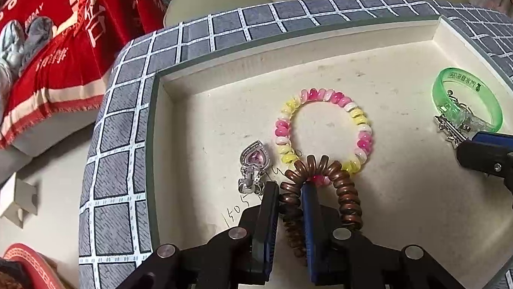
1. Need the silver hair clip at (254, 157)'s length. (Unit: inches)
1.3 inches
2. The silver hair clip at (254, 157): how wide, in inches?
0.6 inches
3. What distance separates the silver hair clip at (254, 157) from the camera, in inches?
5.5 inches
